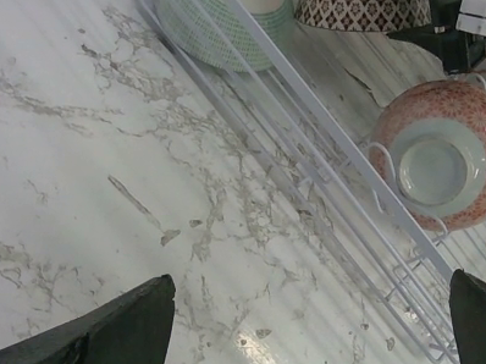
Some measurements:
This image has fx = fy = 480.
How long is a straight line from the fingertips to the brown patterned bowl at pixel (451, 164)? No need to be exact.
Answer:
20 cm.
tcp to the dish rack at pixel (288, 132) along the approach axis, how far
No need to be exact.
Answer:
24 cm.
If we only count the gripper's forward direction, how far is the green bowl at pixel (188, 28) from the fingertips? No need to be exact.
Answer:
25 cm.
Determine whether the gripper is lined up with the green bowl at pixel (188, 28) to a tolerance of 4.1 cm. (Y/N)
Answer:
N.
How far do I shift left or right to line up with the dish rack? No need to be exact.
Answer:
Left by 2 cm.
